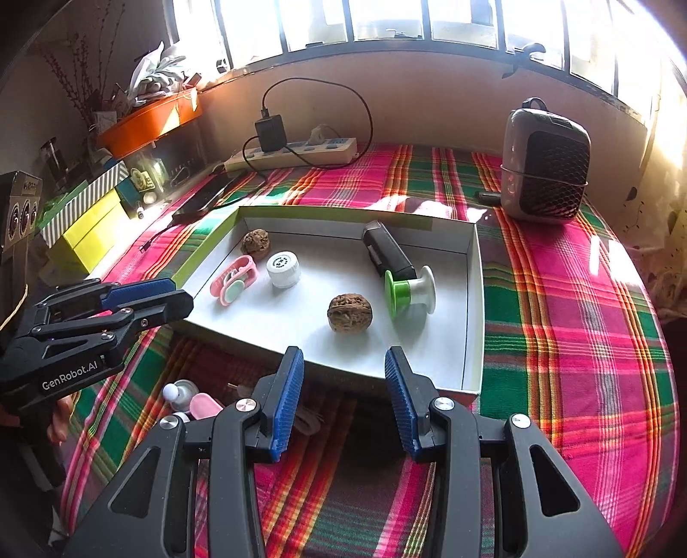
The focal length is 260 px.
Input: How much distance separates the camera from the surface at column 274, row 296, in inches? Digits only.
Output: 8
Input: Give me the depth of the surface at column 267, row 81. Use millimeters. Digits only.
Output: 410
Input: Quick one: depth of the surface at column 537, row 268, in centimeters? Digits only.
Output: 20
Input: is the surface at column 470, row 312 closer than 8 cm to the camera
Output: nope
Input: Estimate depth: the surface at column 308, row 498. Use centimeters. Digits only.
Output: 11
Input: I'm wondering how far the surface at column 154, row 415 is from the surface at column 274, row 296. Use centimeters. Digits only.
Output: 14
